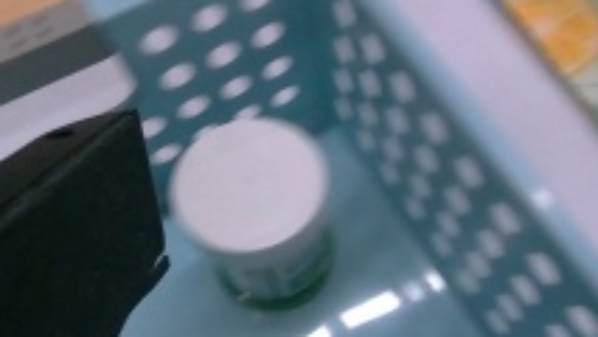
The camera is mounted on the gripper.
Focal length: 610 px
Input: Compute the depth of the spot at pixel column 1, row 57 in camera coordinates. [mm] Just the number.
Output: 162
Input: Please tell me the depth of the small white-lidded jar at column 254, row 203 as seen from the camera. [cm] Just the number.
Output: 16.5
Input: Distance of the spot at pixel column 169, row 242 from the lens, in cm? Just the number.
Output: 22.2
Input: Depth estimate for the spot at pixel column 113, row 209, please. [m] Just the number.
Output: 0.084
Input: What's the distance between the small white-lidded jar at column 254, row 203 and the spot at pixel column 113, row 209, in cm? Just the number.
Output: 8.2
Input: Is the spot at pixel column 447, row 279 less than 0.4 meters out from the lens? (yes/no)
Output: Yes
